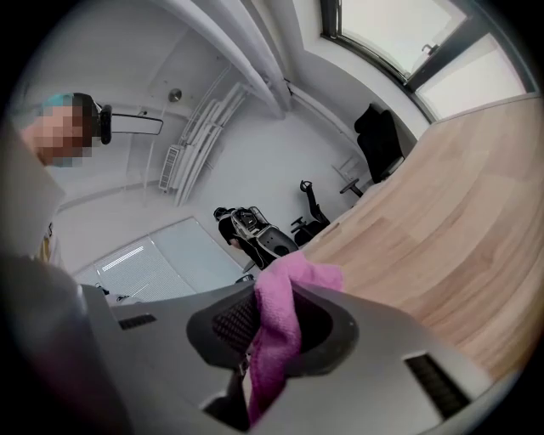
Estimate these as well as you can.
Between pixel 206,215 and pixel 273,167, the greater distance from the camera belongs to pixel 206,215.
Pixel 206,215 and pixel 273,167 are 2.0 m apart.
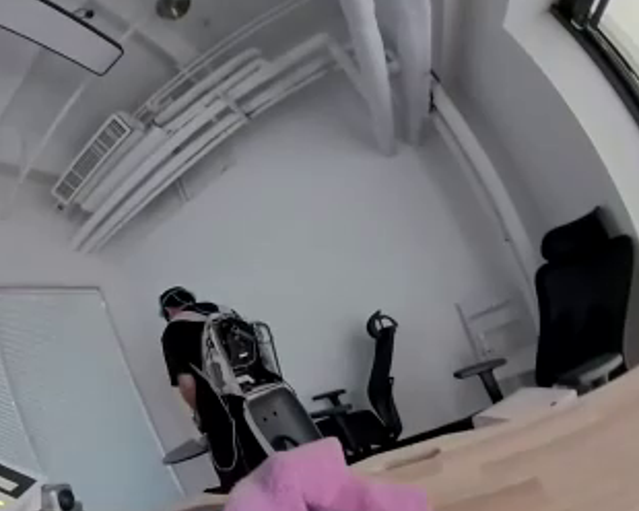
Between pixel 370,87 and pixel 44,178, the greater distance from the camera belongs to pixel 44,178.
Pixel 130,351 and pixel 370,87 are 2.7 m apart.
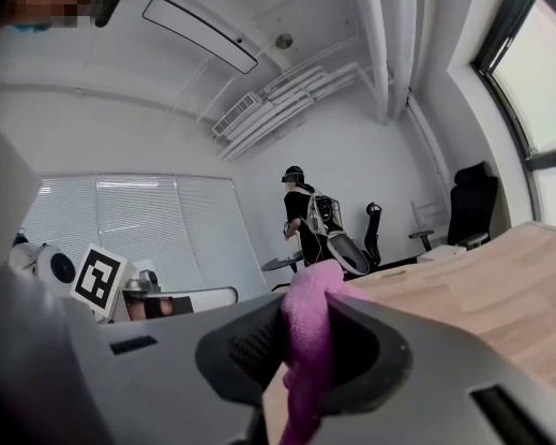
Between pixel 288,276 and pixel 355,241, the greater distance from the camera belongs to pixel 288,276.
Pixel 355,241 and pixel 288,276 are 1.4 m apart.
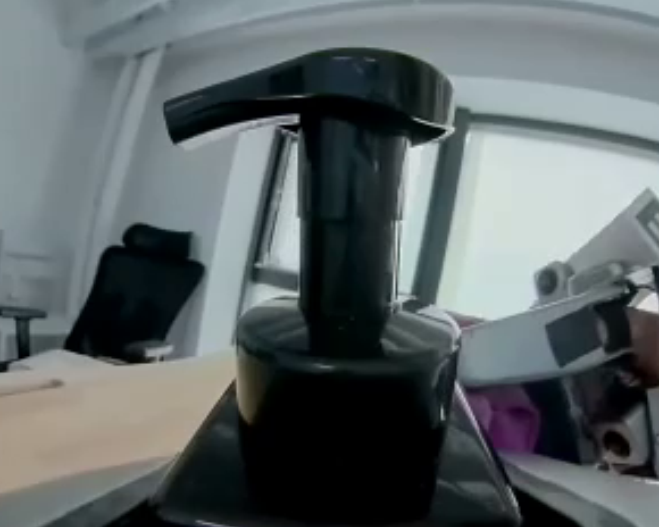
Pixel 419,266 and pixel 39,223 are 2.0 m apart.
